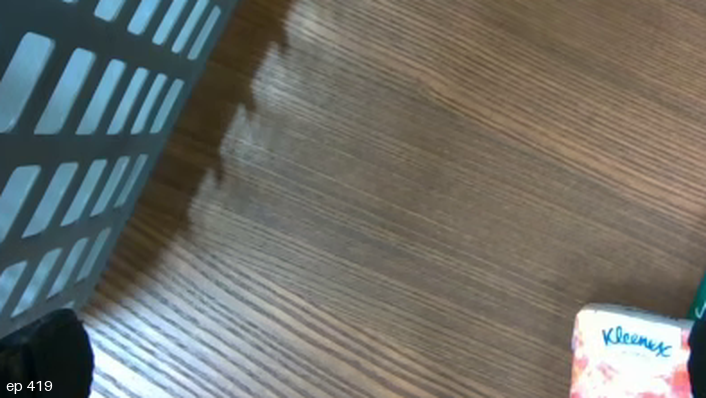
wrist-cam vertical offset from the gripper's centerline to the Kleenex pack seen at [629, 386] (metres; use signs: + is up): -0.144
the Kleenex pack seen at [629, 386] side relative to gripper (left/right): right
